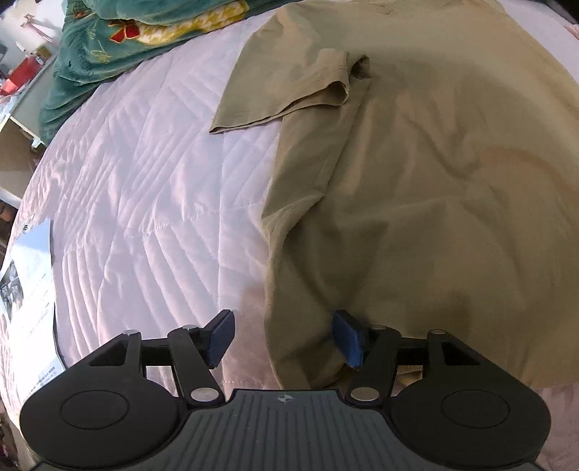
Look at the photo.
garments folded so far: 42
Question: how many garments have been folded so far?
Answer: 42 garments have been folded so far.

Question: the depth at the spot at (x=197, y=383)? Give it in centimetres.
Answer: About 6.0 cm.

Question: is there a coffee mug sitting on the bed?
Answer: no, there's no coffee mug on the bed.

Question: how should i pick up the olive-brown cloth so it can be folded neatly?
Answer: grab it by two edges or corners, lift it gently and shake out the wrinkles before folding.

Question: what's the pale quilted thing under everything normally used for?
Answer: it's normally used to cover a bed and make it comfy to lie on.

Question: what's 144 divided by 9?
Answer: it's 16

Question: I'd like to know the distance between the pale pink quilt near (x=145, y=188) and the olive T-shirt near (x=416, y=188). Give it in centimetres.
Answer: About 25.5 cm.

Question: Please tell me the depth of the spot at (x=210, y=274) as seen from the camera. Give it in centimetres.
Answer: About 19.9 cm.

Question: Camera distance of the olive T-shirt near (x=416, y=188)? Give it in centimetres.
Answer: About 14.5 cm.

